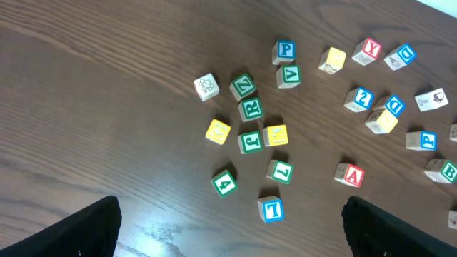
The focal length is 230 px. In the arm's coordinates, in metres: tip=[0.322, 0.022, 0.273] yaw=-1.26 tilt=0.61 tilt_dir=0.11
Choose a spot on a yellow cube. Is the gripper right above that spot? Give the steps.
Yellow cube: at (218, 131)
Going straight down, the gripper lands at: (204, 173)
Error right in the picture ≈ 0.017 m
Error up in the picture ≈ 0.064 m
Picture right, in the arm's axes = (cos(yaw), sin(yaw)) = (cos(-1.26), sin(-1.26)) = (0.306, -0.952)
Picture up, in the arm's axes = (-sin(yaw), cos(yaw)) = (0.952, 0.306)
Move = error right * picture right + error up * picture up = 0.017 * (0.306, -0.952) + 0.064 * (0.952, 0.306) = (0.066, 0.003) m
Goal = tip + move = (0.322, 0.022) + (0.066, 0.003) = (0.388, 0.025) m
Length of the move = sqrt(0.066^2 + 0.003^2) = 0.066 m
Lined up (within 0.02 m)? 0.066 >= 0.02, so no
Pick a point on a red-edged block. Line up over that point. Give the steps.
Red-edged block: at (350, 173)
Going straight down, the gripper lands at: (204, 173)
Error right in the picture ≈ 0.231 m
Error up in the picture ≈ 0.001 m
Picture right, in the arm's axes = (cos(yaw), sin(yaw)) = (cos(-1.26), sin(-1.26)) = (0.306, -0.952)
Picture up, in the arm's axes = (-sin(yaw), cos(yaw)) = (0.952, 0.306)
Move = error right * picture right + error up * picture up = 0.231 * (0.306, -0.952) + 0.001 * (0.952, 0.306) = (0.072, -0.220) m
Goal = tip + move = (0.322, 0.022) + (0.072, -0.220) = (0.394, -0.198) m
Length of the move = sqrt(0.072^2 + (-0.220)^2) = 0.231 m
Lined up to begin with (within 0.02 m)? 0.231 >= 0.02, so no
